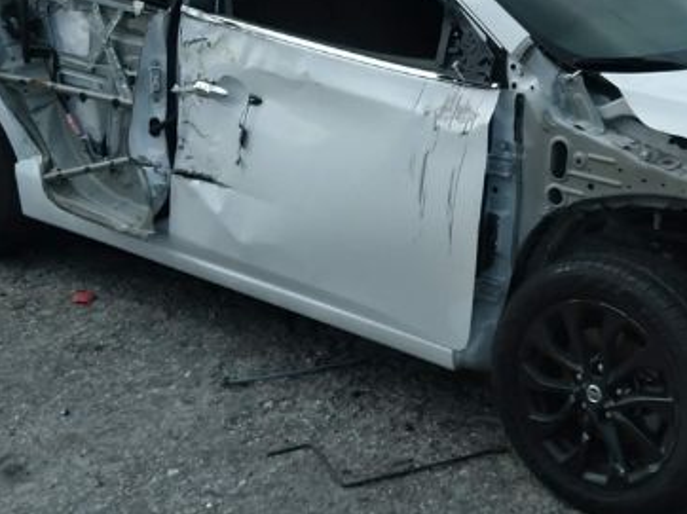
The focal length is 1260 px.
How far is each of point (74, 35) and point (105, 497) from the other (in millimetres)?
1867

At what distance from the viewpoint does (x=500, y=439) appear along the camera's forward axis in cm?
391

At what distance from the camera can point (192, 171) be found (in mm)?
4218

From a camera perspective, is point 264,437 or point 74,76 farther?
point 74,76

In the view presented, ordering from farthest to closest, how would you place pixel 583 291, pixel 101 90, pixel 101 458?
pixel 101 90 > pixel 101 458 > pixel 583 291

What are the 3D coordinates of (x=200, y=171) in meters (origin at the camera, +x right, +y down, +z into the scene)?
(-0.46, -0.28, 4.19)

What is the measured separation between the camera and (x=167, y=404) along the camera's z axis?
4190mm

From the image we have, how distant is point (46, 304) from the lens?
4951 millimetres

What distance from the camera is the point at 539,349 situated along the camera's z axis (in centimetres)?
343

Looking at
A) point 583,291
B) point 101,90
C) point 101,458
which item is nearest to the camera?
point 583,291

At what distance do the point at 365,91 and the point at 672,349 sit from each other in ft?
3.96

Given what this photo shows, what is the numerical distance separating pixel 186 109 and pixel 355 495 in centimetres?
141

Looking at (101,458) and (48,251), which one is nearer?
(101,458)

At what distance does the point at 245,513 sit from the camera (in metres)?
3.59

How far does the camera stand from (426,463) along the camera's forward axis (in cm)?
379

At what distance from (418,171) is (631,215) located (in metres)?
0.62

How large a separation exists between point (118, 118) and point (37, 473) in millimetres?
1387

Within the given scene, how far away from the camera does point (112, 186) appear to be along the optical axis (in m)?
4.68

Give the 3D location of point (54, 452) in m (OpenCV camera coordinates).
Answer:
(-0.85, 0.57, 3.94)

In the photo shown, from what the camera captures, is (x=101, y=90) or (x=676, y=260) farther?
(x=101, y=90)

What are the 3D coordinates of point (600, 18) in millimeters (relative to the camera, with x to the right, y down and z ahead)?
(790, -735, 3777)

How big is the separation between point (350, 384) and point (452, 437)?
0.48 meters

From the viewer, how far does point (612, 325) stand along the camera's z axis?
10.7ft
